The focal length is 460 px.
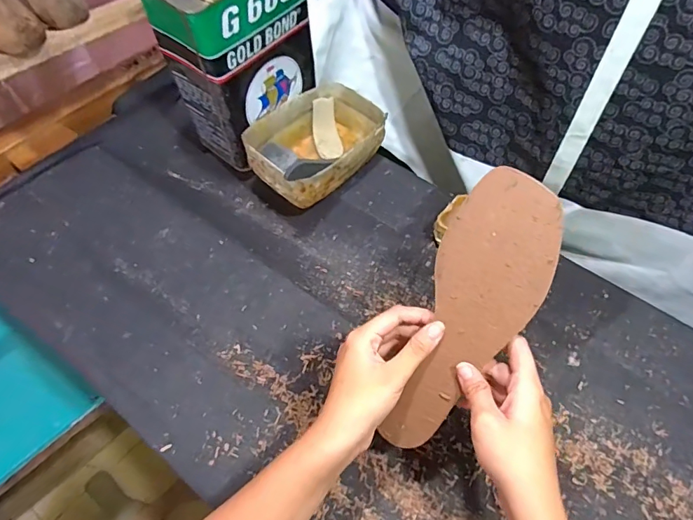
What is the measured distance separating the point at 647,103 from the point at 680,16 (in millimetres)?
98

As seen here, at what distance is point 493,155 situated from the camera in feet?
2.367

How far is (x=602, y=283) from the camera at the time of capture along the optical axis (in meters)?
0.560

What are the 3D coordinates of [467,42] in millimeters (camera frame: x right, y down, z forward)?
(176, -315, 650)

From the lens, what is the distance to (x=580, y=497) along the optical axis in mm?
425

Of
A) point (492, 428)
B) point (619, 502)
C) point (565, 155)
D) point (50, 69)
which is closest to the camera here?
point (492, 428)

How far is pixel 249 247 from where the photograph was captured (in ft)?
1.957

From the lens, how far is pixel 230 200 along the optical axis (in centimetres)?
67.8

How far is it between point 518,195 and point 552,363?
26.5 centimetres

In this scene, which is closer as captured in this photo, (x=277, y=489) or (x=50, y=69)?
(x=277, y=489)

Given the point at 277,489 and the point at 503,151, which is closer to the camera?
the point at 277,489

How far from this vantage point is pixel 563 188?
679mm

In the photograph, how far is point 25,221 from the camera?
621 mm

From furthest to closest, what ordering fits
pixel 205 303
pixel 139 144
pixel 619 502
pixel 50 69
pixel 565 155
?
pixel 50 69
pixel 139 144
pixel 565 155
pixel 205 303
pixel 619 502

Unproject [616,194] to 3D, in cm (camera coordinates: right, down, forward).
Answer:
(39.6, -9.6, 64.5)

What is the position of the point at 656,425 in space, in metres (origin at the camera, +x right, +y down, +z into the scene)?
(0.340, 0.181, 0.479)

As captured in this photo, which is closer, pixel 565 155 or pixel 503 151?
pixel 565 155

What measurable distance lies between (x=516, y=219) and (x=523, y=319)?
76mm

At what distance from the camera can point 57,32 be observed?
21.24 inches

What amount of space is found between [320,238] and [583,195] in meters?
0.401

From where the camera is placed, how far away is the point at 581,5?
1.642 feet

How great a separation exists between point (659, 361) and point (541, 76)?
0.378 m

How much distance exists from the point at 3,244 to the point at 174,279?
0.227m
